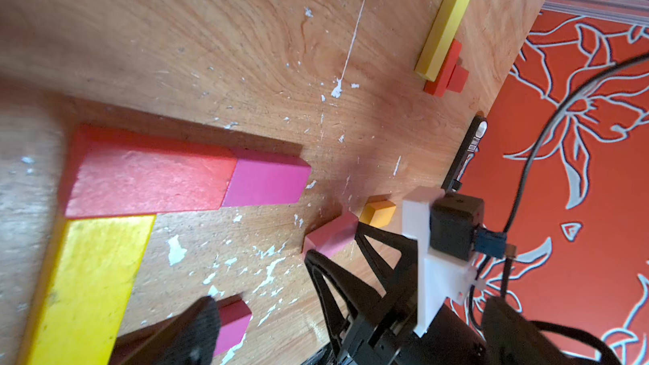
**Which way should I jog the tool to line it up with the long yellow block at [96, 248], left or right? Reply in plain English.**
With the gripper as reference, the long yellow block at [96, 248] sits to the left.

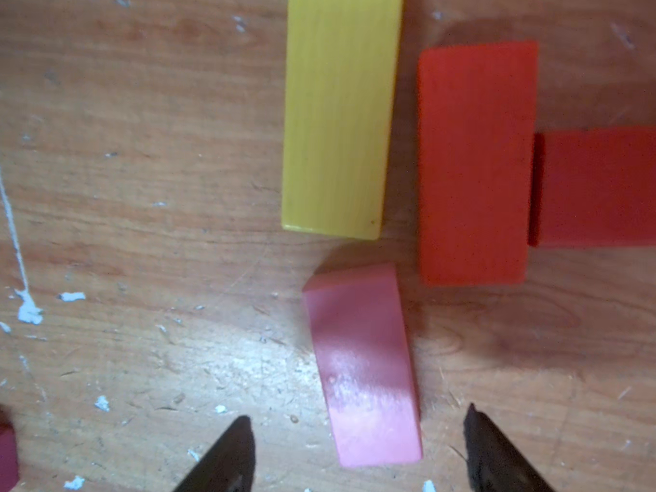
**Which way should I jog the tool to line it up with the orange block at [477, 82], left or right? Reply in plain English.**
With the gripper as reference, the orange block at [477, 82] sits to the right.

